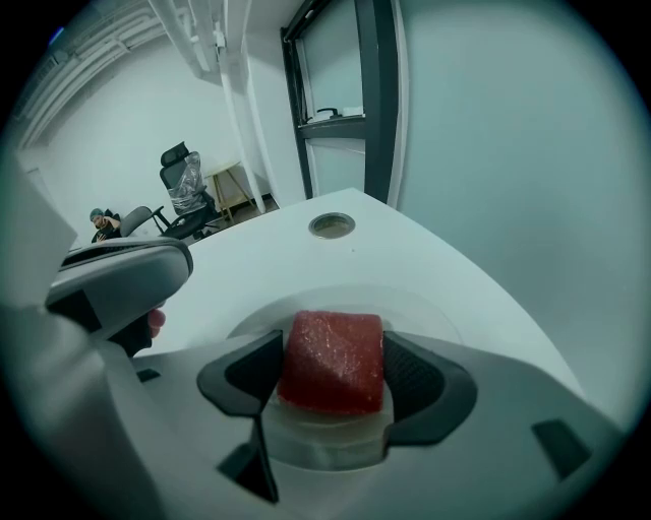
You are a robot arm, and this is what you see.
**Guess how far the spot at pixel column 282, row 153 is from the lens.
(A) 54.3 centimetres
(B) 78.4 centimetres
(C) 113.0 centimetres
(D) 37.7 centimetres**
(C)

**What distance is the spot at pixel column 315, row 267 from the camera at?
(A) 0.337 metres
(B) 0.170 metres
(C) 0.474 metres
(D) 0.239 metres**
(B)

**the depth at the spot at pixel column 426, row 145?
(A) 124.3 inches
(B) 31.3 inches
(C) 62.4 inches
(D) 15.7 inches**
(D)

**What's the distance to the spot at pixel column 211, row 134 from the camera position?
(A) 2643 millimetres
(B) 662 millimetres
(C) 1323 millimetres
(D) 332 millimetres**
(C)

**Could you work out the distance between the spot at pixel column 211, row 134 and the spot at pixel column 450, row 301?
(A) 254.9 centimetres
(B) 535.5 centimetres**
(A)

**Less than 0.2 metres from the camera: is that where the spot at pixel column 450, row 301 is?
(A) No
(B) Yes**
(B)

